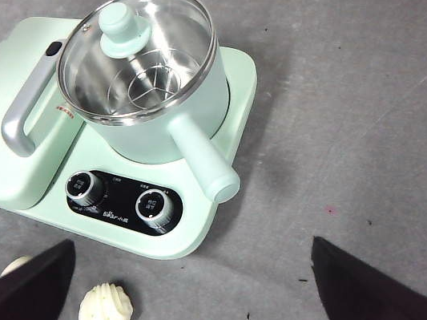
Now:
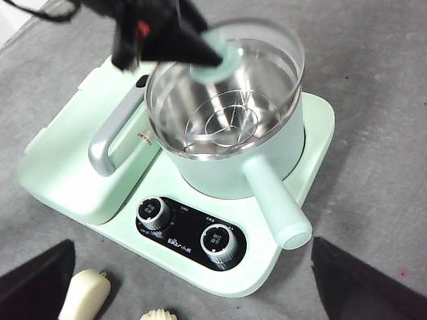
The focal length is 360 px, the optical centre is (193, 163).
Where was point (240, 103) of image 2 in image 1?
[162, 63]
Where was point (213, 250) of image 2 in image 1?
[150, 216]
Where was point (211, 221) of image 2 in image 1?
[145, 188]
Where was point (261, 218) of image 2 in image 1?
[194, 177]
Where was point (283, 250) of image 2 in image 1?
[219, 205]
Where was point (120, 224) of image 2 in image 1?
[51, 204]
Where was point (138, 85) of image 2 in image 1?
[48, 53]
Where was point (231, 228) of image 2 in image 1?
[165, 191]
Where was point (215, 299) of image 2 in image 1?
[159, 264]
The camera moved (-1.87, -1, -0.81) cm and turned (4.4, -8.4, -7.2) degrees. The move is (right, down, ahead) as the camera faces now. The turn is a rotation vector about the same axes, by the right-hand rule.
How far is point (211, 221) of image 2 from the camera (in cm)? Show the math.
Same point in image 1: (145, 188)
Lens distortion: small
Without the rotation = (145, 188) rotated by (-4.4, 8.4, 7.2) degrees = (193, 213)
Parallax in x = 193 - 211 = -18 px
Pixels from centre = 193 - 193 = 0 px
Depth = (focal length · move right - pixels from centre · move ahead) / parallax = (360 · (-1.87) - 0 · (-0.81)) / (-18) = (-673.2 - 0) / (-18) = -673.2 / (-18) = 37.4 cm
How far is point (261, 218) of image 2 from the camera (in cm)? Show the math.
Same point in image 1: (194, 177)
Lens distortion: small
Without the rotation = (194, 177) rotated by (-4.4, 8.4, 7.2) degrees = (244, 208)
Parallax in x = 244 - 261 = -17 px
Pixels from centre = 244 - 193 = 51 px
Depth = (focal length · move right - pixels from centre · move ahead) / parallax = (360 · (-1.87) - 51 · (-0.81)) / (-17) = (-673.2 - (-41.31)) / (-17) = -631.89 / (-17) = 37.2 cm
